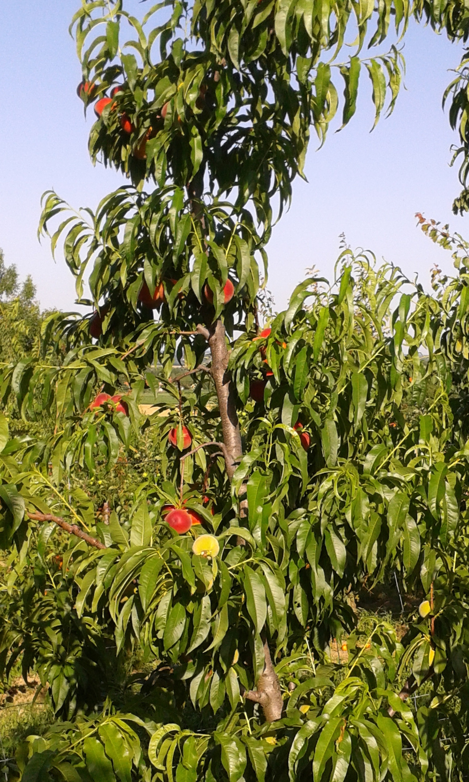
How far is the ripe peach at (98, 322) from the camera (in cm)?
185.8
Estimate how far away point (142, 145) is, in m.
1.771
